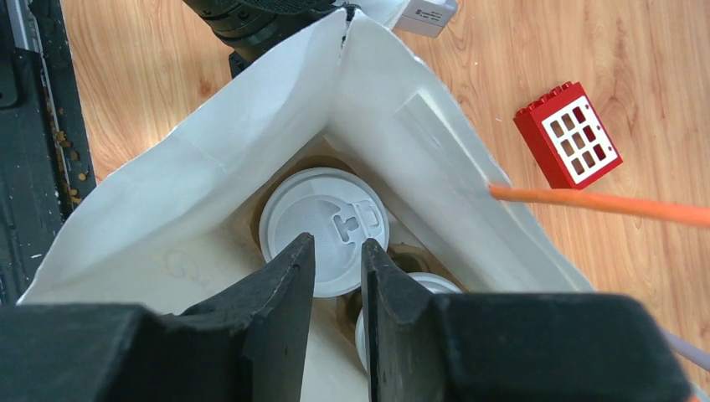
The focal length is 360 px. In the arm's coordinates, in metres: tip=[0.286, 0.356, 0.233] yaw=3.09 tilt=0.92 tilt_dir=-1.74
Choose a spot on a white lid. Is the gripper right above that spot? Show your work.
White lid: at (324, 204)
Going straight down, the gripper lands at: (321, 228)
Offset right in the picture ≈ 0.002 m
Offset up in the picture ≈ 0.017 m
Picture right, in the arm's axes = (cos(yaw), sin(yaw)) = (cos(3.09), sin(3.09)) = (-0.999, 0.052)
Picture up, in the arm's axes = (-sin(yaw), cos(yaw)) = (-0.052, -0.999)
Move = offset right × picture right + offset up × picture up = 0.002 × (-0.999, 0.052) + 0.017 × (-0.052, -0.999) = (-0.003, -0.017) m
Goal = tip + move = (0.286, 0.356) + (-0.003, -0.017) = (0.283, 0.339) m
Length of the move = √((-0.003)² + (-0.017)²) = 0.017 m
Lined up (within 0.02 m)? 0.017 < 0.02, so yes
